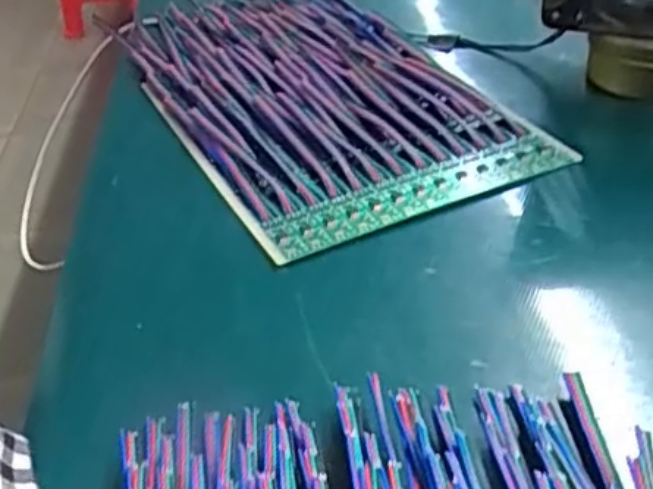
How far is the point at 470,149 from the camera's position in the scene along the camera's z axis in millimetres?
430

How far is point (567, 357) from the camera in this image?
317 millimetres

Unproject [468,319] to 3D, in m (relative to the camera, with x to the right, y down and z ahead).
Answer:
(0.055, 0.029, 0.341)

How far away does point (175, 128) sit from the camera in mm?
470

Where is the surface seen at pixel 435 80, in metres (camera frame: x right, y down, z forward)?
(0.058, -0.088, 0.468)

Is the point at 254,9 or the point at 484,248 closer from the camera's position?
the point at 484,248

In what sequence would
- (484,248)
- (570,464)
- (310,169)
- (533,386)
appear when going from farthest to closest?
(310,169), (484,248), (533,386), (570,464)

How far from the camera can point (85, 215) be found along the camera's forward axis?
0.454 metres

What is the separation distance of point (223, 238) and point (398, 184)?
0.086m

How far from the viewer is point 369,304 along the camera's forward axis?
1.167 feet

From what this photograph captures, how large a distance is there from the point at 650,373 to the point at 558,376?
3.6 cm

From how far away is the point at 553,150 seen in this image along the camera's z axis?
419 millimetres

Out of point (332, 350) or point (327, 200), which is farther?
point (327, 200)

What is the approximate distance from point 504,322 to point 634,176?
5.24 inches

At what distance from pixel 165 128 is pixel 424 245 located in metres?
0.176

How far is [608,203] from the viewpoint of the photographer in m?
0.407

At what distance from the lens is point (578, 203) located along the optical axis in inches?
15.98

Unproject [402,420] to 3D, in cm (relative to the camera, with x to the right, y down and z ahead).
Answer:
(2.5, 5.8, 28.6)

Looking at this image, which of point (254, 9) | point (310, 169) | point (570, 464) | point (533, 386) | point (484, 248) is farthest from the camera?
point (254, 9)

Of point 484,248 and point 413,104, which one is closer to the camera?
point 484,248

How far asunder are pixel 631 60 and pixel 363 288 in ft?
0.664

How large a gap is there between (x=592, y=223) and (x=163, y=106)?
0.789 ft

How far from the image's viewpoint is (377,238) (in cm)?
38.5
